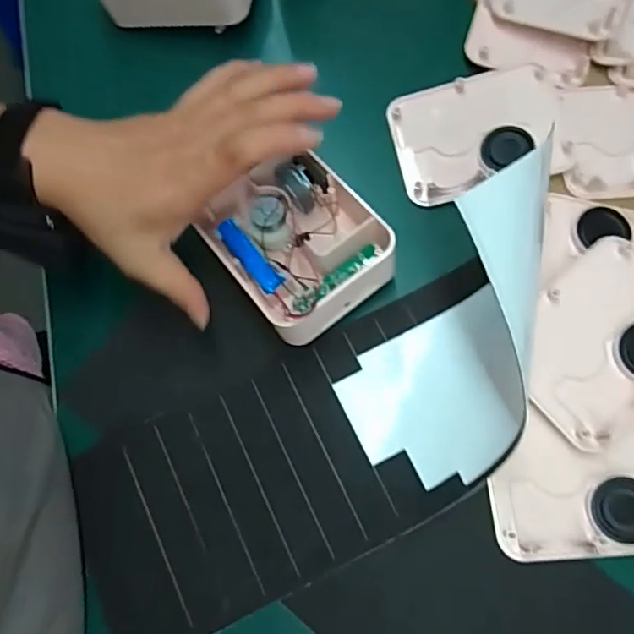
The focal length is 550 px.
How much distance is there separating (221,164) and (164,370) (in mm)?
183

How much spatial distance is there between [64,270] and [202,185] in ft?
0.531

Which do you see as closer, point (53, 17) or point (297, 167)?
point (297, 167)

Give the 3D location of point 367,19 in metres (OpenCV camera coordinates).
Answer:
(0.046, -0.268, 0.489)

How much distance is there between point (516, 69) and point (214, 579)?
42.8 cm

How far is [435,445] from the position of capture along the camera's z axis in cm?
35.8

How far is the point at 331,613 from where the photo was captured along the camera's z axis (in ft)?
1.124

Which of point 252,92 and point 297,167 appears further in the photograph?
point 297,167

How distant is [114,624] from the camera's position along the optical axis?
348 mm

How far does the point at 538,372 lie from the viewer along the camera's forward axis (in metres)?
0.355

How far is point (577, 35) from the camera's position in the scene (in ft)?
1.367

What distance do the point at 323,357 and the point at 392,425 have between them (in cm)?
6.7

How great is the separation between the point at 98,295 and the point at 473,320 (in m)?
0.276

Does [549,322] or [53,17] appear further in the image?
[53,17]

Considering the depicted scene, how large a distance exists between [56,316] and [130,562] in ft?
0.600

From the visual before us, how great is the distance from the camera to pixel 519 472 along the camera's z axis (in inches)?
13.89

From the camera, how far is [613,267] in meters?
0.368

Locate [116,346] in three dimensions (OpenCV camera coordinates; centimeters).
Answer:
(-15.2, 2.2, 41.9)

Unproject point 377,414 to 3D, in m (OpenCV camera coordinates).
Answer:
(0.042, 0.067, 0.373)

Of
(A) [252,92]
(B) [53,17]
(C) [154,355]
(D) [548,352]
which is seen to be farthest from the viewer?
(B) [53,17]

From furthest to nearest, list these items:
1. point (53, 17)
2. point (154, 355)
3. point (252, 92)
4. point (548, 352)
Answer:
point (53, 17), point (154, 355), point (548, 352), point (252, 92)

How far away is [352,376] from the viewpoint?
382mm

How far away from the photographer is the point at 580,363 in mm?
356
